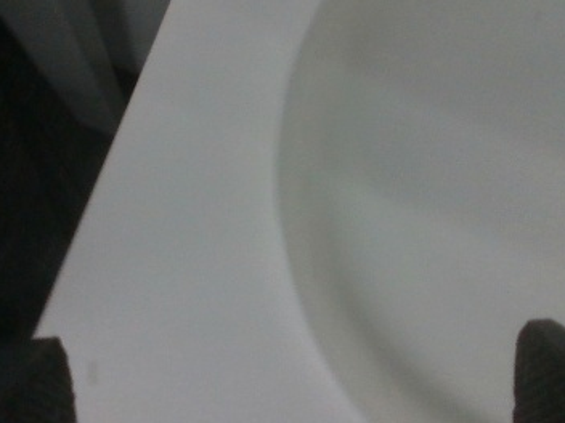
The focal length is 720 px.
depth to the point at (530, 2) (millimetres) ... 216
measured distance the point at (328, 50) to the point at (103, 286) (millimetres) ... 91
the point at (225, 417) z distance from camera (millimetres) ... 193
